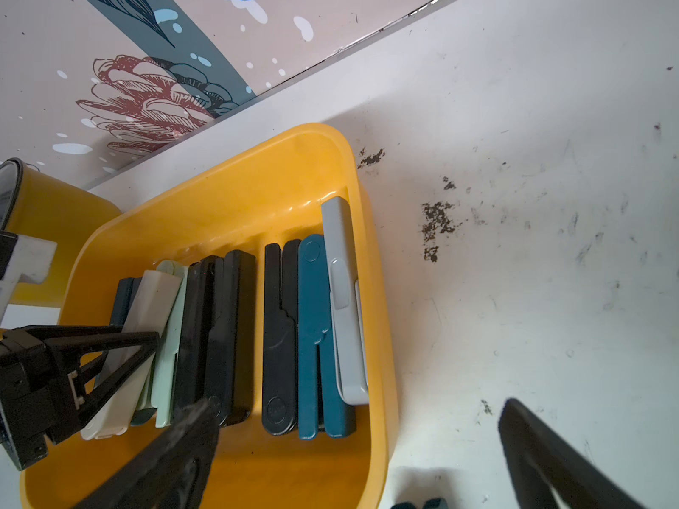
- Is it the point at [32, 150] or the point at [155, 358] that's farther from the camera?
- The point at [32, 150].
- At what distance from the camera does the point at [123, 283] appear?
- 0.345 meters.
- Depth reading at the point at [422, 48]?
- 0.278 meters.
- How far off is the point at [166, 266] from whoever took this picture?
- 0.330 meters.
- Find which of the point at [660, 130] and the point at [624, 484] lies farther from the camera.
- The point at [660, 130].
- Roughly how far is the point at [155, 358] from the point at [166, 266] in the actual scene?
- 0.090 meters.
